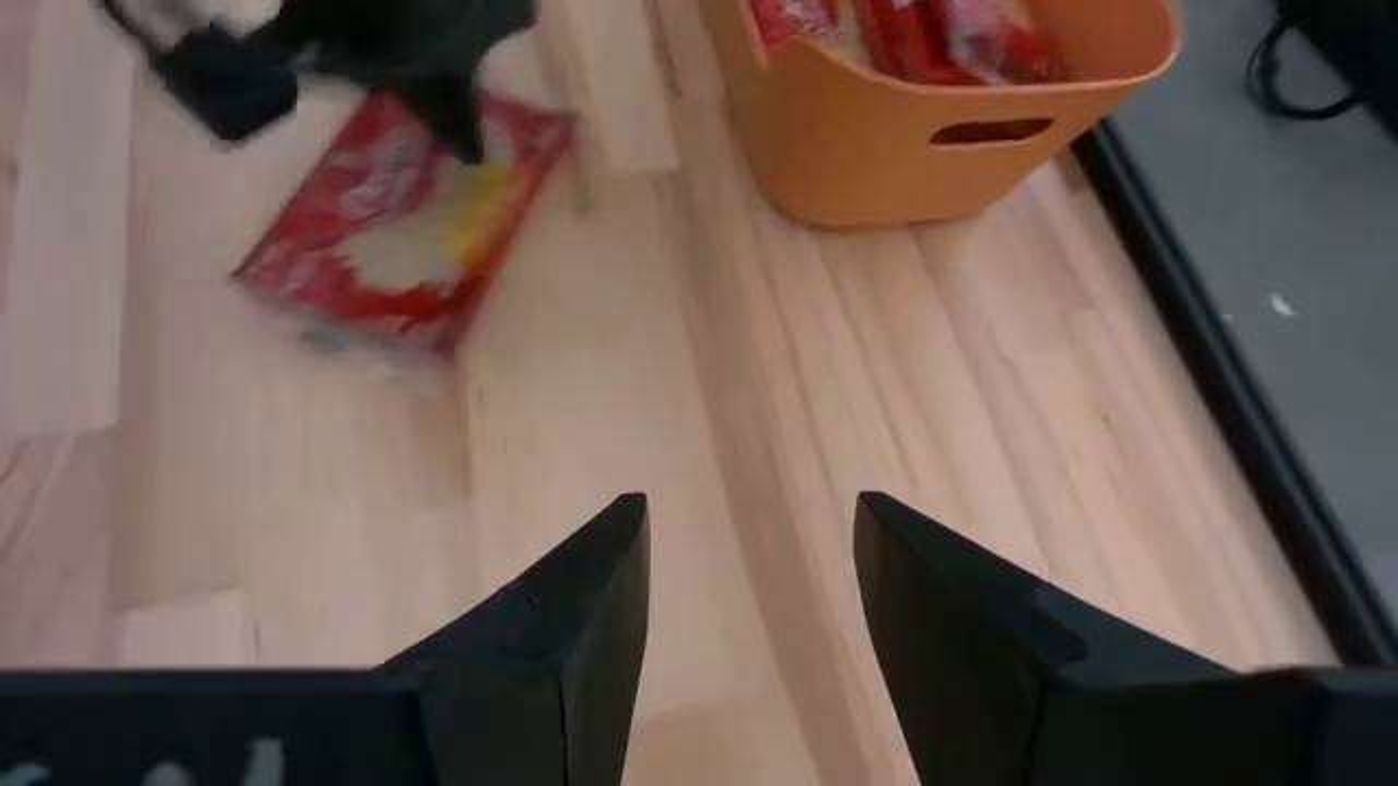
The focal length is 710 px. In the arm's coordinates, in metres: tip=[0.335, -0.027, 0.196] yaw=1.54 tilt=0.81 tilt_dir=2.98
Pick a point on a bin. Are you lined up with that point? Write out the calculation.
Bin: pixel (837, 123)
Spot straight below the gripper: (651, 650)
Offset right in the picture ~ 0.066 m
Offset up in the picture ~ 0.208 m
Picture right, in the arm's axes = (cos(yaw), sin(yaw)) = (cos(1.54), sin(1.54)) = (0.031, 1.000)
Picture up, in the arm's axes = (-sin(yaw), cos(yaw)) = (-1.000, 0.031)
Move = offset right * picture right + offset up * picture up = 0.066 * (0.031, 1.000) + 0.208 * (-1.000, 0.031) = (-0.206, 0.072) m
Goal = tip + move = (0.335, -0.027) + (-0.206, 0.072) = (0.129, 0.045) m
Length of the move = sqrt((-0.206)**2 + 0.072**2) = 0.218 m
Lined up (within 0.02 m)? 0.218 >= 0.02, so no
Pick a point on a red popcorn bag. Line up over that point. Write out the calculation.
Red popcorn bag: pixel (381, 249)
Spot straight below the gripper: (651, 650)
Offset right in the picture ~ -0.136 m
Offset up in the picture ~ 0.175 m
Picture right, in the arm's axes = (cos(yaw), sin(yaw)) = (cos(1.54), sin(1.54)) = (0.031, 1.000)
Picture up, in the arm's axes = (-sin(yaw), cos(yaw)) = (-1.000, 0.031)
Move = offset right * picture right + offset up * picture up = -0.136 * (0.031, 1.000) + 0.175 * (-1.000, 0.031) = (-0.179, -0.131) m
Goal = tip + move = (0.335, -0.027) + (-0.179, -0.131) = (0.156, -0.158) m
Length of the move = sqrt((-0.179)**2 + (-0.131)**2) = 0.222 m
Already lined up (within 0.02 m)? 0.222 >= 0.02, so no
